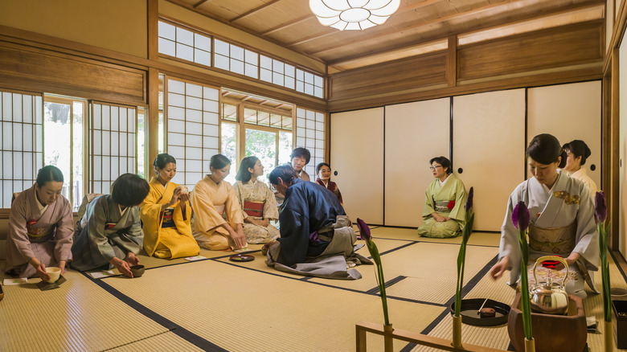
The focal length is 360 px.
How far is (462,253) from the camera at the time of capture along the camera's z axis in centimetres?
96

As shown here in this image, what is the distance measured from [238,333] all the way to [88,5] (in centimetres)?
409

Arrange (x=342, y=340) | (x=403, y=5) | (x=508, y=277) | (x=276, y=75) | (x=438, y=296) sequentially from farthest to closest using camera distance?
1. (x=276, y=75)
2. (x=403, y=5)
3. (x=508, y=277)
4. (x=438, y=296)
5. (x=342, y=340)

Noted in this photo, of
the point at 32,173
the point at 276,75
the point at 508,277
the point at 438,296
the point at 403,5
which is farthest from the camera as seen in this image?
the point at 276,75

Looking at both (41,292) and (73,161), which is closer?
(41,292)

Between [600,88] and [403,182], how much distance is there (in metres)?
3.04

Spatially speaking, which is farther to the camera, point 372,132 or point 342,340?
point 372,132

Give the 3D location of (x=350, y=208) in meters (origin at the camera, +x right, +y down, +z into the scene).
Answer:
(0.72, 0.64, 7.12)

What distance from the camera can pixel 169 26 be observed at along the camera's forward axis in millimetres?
4828

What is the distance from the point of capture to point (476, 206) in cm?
575

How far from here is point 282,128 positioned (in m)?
10.1

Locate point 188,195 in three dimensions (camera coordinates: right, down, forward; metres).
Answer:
(-1.28, 0.20, 3.71)

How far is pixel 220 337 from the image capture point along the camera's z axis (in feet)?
5.90

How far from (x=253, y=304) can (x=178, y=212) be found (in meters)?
2.03

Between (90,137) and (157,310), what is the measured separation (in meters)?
2.83

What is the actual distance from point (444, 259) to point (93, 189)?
3912mm

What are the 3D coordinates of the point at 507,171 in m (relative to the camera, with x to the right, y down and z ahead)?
(2.96, -0.07, 5.53)

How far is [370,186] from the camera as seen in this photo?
6840 mm

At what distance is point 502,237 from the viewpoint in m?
2.23

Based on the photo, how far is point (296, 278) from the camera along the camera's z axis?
9.61 ft

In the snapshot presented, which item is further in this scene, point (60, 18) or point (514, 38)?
point (514, 38)

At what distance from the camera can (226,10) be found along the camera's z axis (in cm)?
516

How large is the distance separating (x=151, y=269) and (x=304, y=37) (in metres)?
4.49
